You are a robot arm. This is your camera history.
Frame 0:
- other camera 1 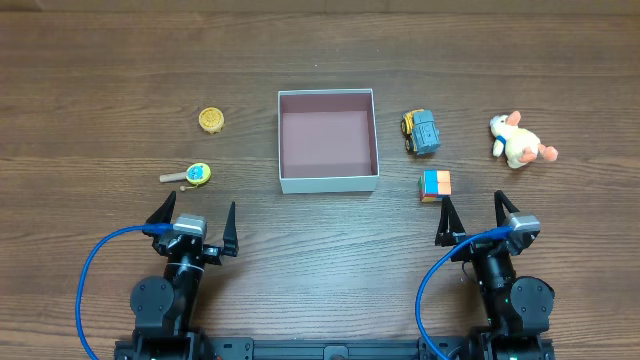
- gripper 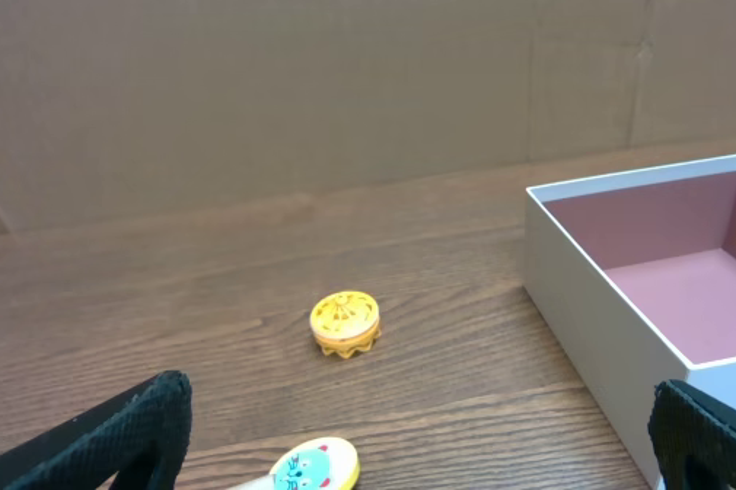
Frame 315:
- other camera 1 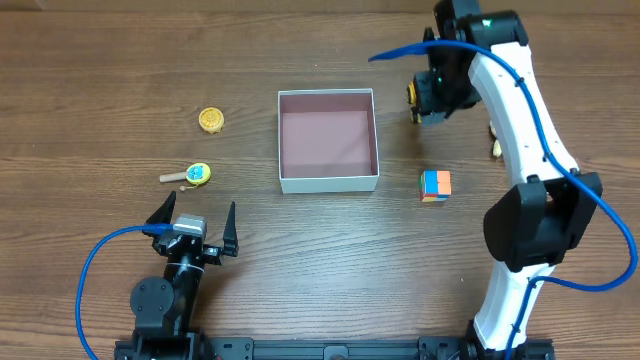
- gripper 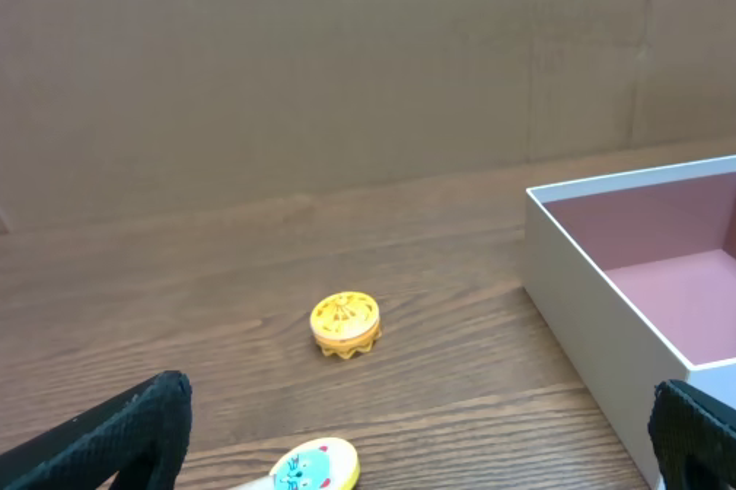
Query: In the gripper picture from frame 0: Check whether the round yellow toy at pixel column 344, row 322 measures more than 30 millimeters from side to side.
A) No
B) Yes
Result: B)
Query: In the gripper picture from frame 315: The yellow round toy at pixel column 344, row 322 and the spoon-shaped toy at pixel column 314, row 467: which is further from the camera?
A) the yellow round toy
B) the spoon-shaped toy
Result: A)
